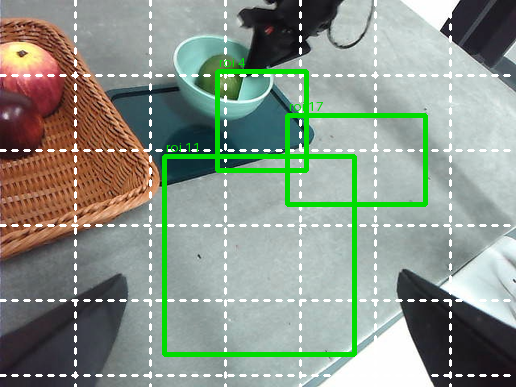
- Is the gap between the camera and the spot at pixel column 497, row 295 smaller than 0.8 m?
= Yes.
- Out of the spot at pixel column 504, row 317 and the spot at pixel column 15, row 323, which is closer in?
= spot at pixel column 15, row 323
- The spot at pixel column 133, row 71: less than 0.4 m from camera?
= No.
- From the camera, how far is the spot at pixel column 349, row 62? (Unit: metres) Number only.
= 0.736
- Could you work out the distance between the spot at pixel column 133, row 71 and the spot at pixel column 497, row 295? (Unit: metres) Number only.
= 0.573
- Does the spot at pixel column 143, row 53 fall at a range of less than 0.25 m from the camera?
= No.
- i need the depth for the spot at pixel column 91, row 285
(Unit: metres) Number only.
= 0.329
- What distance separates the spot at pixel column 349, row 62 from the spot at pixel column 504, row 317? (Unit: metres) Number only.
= 0.519
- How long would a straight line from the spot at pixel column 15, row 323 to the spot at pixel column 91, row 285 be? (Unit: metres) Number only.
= 0.062
